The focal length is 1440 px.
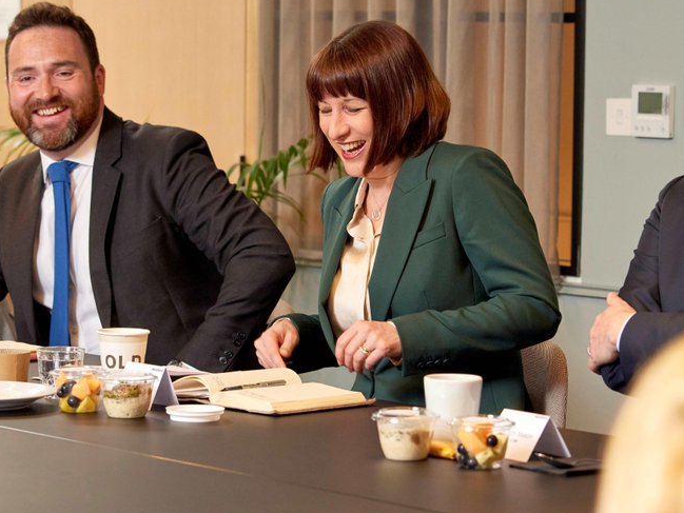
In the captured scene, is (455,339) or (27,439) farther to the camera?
(455,339)

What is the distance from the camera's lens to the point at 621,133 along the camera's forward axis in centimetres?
461

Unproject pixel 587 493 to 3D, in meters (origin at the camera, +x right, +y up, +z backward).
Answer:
(0.34, -0.32, -1.98)

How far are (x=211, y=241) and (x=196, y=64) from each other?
7.12ft

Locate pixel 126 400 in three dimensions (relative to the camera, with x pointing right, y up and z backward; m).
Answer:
(-0.37, -0.25, -2.50)

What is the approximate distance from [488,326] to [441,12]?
226 centimetres

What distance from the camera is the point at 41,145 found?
392cm

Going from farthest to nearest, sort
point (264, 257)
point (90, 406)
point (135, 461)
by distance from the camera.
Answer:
point (264, 257), point (90, 406), point (135, 461)

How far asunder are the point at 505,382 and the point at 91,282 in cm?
128

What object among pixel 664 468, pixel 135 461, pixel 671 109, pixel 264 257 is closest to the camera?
pixel 664 468

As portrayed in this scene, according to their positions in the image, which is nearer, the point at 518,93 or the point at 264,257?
the point at 264,257

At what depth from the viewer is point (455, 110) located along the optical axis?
195 inches

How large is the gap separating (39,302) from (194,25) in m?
2.22

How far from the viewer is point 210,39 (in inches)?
228

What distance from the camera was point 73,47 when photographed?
399 centimetres

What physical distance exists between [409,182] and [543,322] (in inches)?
18.2

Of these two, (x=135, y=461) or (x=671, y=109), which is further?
(x=671, y=109)

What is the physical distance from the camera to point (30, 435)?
2.37 m

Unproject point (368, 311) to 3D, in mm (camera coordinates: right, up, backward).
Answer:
(60, -125, -3289)

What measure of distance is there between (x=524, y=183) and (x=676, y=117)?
1.92ft

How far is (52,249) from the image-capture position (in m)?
3.88

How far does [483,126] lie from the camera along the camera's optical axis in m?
4.96

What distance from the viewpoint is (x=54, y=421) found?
2504 mm
